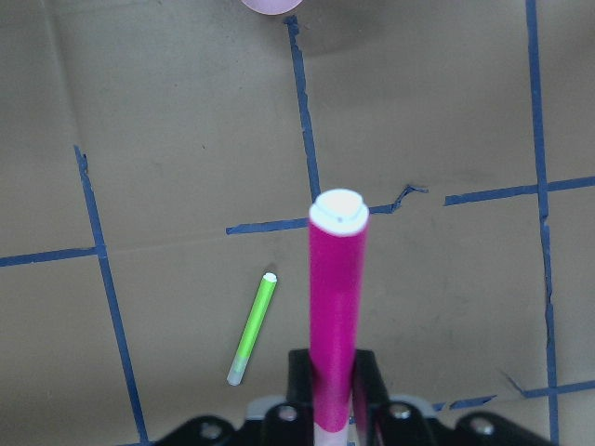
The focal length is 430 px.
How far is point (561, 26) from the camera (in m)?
0.433
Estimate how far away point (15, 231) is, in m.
0.462
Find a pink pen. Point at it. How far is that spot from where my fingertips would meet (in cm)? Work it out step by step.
Where the fingertips would meet: pixel (331, 382), depth ≈ 16.0 cm
Pink pen: pixel (339, 214), depth ≈ 11.0 cm
Forward = object depth - fingertip depth = 11.0 - 16.0 = -5.0 cm
Right of the fingertips ≈ -0.1 cm
Down from the fingertips ≈ -6.2 cm
Straight-line distance = sqrt(forward^2 + right^2 + down^2) = sqrt((-5.0)^2 + (-0.1)^2 + (-6.2)^2) = 8.0 cm
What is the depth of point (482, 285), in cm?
47.5
